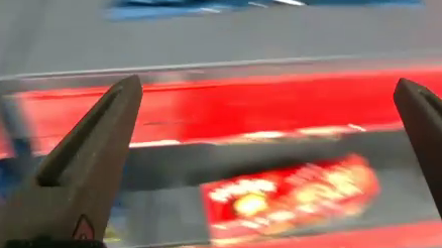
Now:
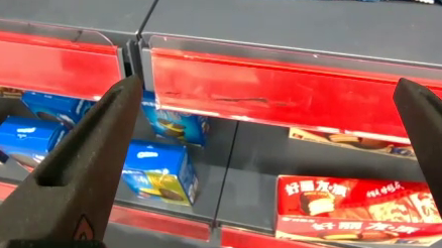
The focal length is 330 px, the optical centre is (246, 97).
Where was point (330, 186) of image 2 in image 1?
[253, 183]
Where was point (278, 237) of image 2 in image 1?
[220, 245]
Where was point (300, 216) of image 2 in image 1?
[235, 220]
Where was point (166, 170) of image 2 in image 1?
hidden
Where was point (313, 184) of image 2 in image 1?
[236, 186]
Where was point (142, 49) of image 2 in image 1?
[17, 93]
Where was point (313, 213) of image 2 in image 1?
[248, 214]
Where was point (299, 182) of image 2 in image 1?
[221, 187]
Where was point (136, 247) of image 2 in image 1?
out of view
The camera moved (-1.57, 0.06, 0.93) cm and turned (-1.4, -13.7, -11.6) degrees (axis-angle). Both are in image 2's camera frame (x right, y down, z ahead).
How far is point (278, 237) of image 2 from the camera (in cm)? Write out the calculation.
In image 1: (220, 245)
Lens distortion: small
With the camera's turn undone = (220, 245) rotated by (1.4, 13.7, 11.6) degrees = (270, 235)
Parallax in x = 270 − 278 = -8 px, too small to triangulate
Estimated depth ≈ 51.5 cm
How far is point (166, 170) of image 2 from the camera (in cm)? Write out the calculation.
In image 1: hidden, so can't triangulate
Estimated depth ≈ 46.6 cm
